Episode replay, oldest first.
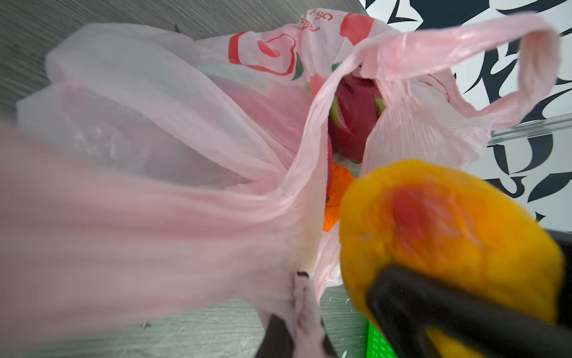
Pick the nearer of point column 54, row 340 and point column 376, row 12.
In this photo, of point column 54, row 340 and point column 376, row 12, the one closer to the camera is point column 54, row 340.

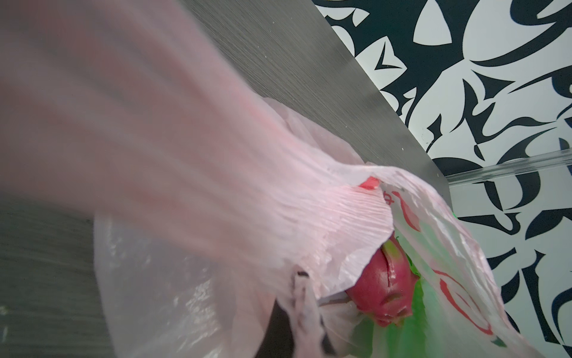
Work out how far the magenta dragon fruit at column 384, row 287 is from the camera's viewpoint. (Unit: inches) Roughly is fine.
The camera is separated from the magenta dragon fruit at column 384, row 287 by 7 inches.

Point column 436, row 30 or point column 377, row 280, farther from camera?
Between point column 377, row 280 and point column 436, row 30, the one that lies farther from the camera is point column 436, row 30.

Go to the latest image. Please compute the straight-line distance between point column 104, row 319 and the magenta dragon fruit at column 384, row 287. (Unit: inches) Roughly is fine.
The direct distance between point column 104, row 319 and the magenta dragon fruit at column 384, row 287 works out to 8 inches.

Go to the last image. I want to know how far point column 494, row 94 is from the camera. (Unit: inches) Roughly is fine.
From where the picture was taken, point column 494, row 94 is about 21 inches away.

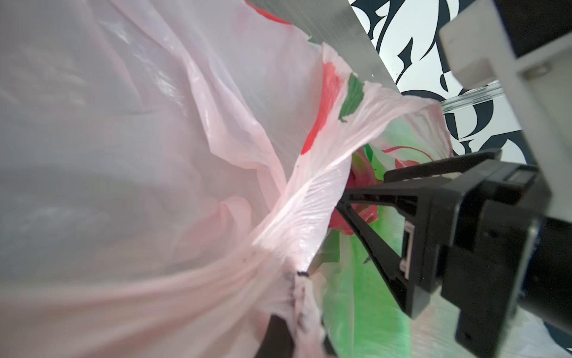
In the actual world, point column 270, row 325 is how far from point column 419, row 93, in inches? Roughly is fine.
In the real scene, point column 270, row 325 and point column 419, row 93 are separated by 36 inches, point to point.

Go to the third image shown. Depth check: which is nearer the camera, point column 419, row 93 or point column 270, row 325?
Measured from the camera, the closer of point column 419, row 93 and point column 270, row 325 is point column 270, row 325.

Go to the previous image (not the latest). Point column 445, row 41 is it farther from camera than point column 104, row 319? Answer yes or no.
Yes.

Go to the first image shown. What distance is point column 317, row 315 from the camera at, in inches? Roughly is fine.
Measured from the camera, point column 317, row 315 is 3 inches away.

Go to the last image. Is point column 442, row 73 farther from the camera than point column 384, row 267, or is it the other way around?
Checking point column 442, row 73 against point column 384, row 267, the farther from the camera turns out to be point column 442, row 73.

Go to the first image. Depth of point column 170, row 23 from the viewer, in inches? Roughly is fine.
Measured from the camera, point column 170, row 23 is 7 inches away.

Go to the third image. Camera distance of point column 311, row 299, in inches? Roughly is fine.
The scene depth at point column 311, row 299 is 3 inches.

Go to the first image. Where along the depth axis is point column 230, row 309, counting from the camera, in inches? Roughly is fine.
From where the picture was taken, point column 230, row 309 is about 7 inches away.

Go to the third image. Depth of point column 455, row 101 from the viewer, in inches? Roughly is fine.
The scene depth at point column 455, row 101 is 30 inches.

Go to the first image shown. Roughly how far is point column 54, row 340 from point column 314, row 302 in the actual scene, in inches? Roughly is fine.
The Euclidean distance from point column 54, row 340 to point column 314, row 302 measures 6 inches.

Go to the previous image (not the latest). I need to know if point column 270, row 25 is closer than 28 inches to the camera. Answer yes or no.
Yes.

